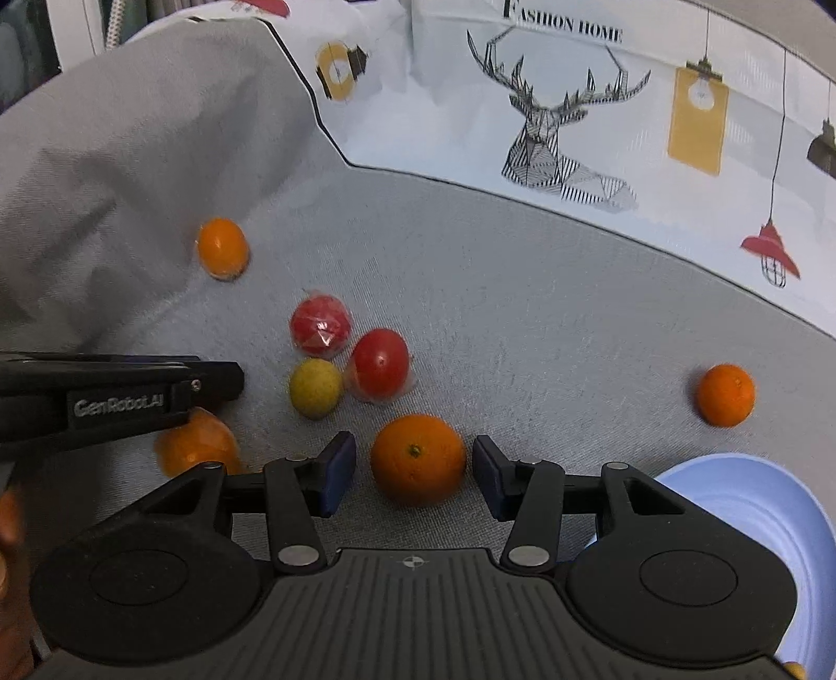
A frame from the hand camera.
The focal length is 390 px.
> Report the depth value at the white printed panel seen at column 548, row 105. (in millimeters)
It's about 315 millimeters away.
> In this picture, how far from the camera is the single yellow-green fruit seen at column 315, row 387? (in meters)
0.169 meters or so.
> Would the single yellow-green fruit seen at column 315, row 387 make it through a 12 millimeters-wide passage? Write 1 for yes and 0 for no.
0
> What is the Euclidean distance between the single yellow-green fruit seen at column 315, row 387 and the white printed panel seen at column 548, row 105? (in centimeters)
Approximately 34.4 centimeters.
